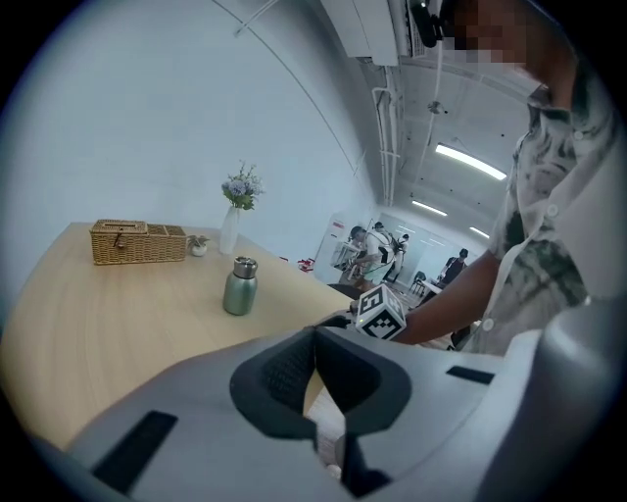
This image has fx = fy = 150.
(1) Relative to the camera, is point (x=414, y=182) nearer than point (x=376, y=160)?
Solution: No
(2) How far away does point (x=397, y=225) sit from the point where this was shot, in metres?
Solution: 5.25 m
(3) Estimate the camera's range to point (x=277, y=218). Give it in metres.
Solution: 1.48 m
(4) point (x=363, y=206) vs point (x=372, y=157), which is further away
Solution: Point (x=363, y=206)
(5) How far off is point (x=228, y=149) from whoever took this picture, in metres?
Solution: 0.78 m
